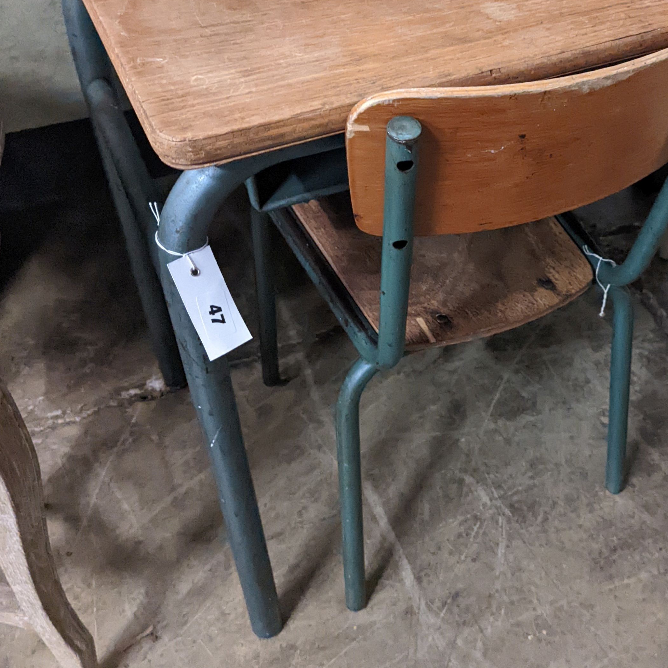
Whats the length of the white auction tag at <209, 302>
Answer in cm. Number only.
8.5

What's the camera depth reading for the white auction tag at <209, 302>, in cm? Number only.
90.0

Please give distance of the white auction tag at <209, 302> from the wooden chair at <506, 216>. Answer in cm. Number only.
25.6

